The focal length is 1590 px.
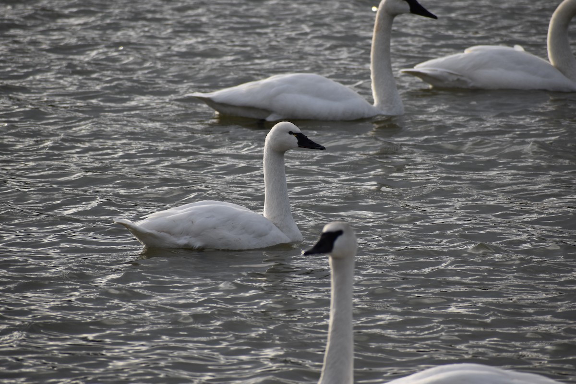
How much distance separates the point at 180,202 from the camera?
16.3 metres

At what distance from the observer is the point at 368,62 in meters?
28.3

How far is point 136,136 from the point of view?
67.8 ft

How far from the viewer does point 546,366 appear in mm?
10172

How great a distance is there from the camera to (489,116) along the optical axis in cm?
2270

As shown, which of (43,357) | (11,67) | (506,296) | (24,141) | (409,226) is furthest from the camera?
(11,67)

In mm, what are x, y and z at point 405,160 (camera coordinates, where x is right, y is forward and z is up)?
(1439, 19484, 386)

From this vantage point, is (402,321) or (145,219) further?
(145,219)

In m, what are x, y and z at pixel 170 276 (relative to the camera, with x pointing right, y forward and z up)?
(-0.95, 12.92, -0.69)

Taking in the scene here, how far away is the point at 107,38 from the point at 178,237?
16.7 m

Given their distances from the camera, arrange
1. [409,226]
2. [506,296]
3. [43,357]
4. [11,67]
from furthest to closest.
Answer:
1. [11,67]
2. [409,226]
3. [506,296]
4. [43,357]

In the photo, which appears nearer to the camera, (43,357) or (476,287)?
(43,357)

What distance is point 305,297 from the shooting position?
40.1 ft

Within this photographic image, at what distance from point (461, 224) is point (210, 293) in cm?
378

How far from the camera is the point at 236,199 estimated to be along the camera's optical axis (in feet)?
54.9

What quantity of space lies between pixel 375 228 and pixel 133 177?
360cm

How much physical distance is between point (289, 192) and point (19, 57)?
36.0 feet

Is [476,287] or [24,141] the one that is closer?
[476,287]

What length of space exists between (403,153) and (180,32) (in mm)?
12252

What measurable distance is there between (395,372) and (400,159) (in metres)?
9.74

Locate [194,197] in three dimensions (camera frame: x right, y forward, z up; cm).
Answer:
(-98, 1666, -5)

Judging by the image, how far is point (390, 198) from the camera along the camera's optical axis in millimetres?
16891

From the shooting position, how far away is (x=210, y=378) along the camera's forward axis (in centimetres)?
979
